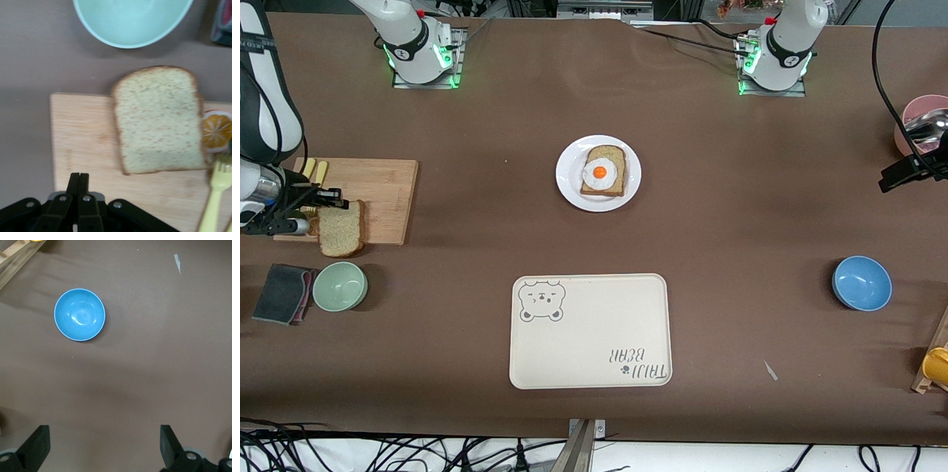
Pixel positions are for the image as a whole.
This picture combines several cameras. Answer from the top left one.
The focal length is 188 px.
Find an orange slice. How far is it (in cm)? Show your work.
Pixel: (217, 131)
Opposite edges: (221, 110), (221, 151)
Apparent span = 151 - 110 = 41 px
True span ≈ 5.5 cm
Distance from the camera = focal length · true span / apparent span = 188 · 5.5 / 41 = 25.2 cm
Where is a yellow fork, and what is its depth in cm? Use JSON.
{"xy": [218, 191], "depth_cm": 25.9}
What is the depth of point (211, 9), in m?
0.218
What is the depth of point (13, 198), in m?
0.372
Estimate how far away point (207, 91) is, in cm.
24.6
